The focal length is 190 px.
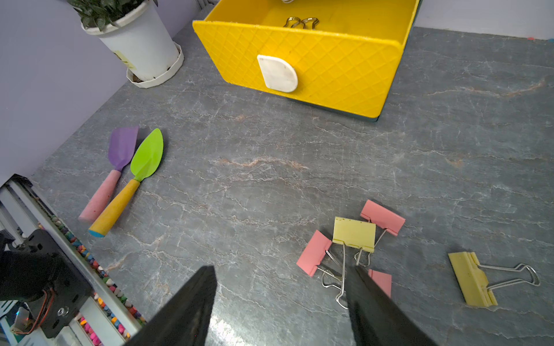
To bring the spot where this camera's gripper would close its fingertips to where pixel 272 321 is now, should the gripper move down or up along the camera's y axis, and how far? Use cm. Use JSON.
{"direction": "down", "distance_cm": 13.1}

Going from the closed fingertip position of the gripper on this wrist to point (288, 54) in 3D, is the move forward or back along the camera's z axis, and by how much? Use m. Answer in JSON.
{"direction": "forward", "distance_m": 0.069}

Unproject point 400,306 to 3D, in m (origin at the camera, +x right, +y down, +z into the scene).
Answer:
(0.145, 0.153, 0.230)

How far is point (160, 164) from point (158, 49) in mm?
289

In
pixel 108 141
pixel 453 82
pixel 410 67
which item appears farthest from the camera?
pixel 108 141

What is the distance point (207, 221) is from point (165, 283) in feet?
0.328

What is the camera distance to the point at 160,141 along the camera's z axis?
40.6 centimetres

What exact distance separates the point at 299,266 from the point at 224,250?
0.387ft

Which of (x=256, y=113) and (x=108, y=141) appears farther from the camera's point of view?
(x=108, y=141)

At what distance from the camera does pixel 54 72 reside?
0.445 m

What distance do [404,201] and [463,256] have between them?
0.082 meters

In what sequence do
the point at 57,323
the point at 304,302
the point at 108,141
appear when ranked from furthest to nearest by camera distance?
the point at 108,141 → the point at 57,323 → the point at 304,302

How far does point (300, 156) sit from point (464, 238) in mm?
244

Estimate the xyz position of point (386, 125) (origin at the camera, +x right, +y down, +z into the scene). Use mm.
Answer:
(189, -71, 341)

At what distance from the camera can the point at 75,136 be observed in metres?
0.493

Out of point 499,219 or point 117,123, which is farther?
point 117,123

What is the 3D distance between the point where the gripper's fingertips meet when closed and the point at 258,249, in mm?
204

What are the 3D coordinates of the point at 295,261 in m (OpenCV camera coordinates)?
(0.024, 0.122, 0.272)

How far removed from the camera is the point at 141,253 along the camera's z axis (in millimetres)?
320

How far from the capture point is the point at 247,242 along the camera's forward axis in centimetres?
29.5

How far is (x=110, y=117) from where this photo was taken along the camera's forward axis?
1.639ft

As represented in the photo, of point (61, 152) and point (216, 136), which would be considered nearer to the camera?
point (216, 136)

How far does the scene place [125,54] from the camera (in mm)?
458

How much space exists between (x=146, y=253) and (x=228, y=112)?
0.289 meters

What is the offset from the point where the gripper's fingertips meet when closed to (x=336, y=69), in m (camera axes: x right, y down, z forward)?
(0.046, -0.124, 0.061)

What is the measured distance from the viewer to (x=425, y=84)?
0.365 meters

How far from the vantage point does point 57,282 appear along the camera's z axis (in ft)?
1.025
